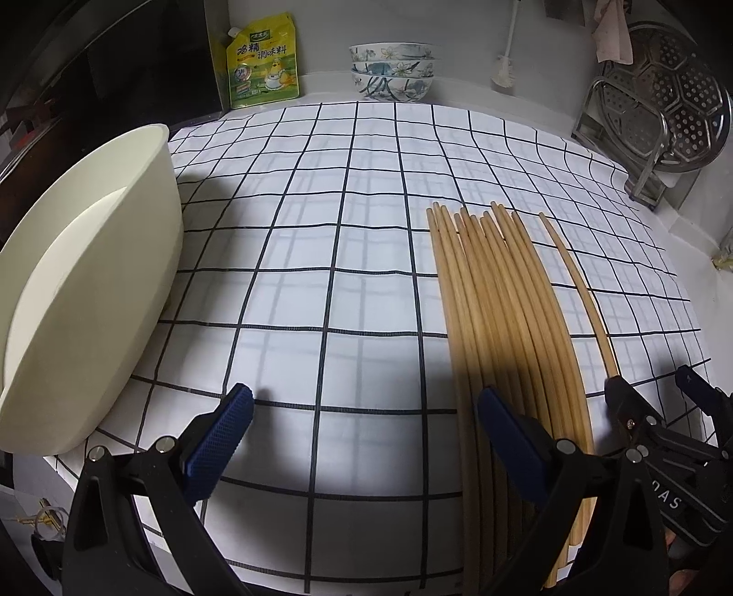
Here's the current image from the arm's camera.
What distance is the checked cloth at [320, 229] from the camera at in mm? Answer in a sentence. From the lens, the checked cloth at [320, 229] is about 176 mm away.
Need to know if pixel [430, 516] is further from the camera than pixel [271, 107]. Nope.
depth of pixel [244, 297]
Answer in mm. Tell me briefly. The scene depth at pixel [244, 297] is 146 mm.
So which is further, pixel [299, 234] or pixel [402, 535]? Answer in a sentence. Checking pixel [299, 234] against pixel [402, 535], the farther from the camera turns out to be pixel [299, 234].
Which is further off, pixel [459, 405] or pixel [285, 486]? Answer in a sentence. When pixel [459, 405] and pixel [285, 486] are compared by camera distance, the farther is pixel [459, 405].
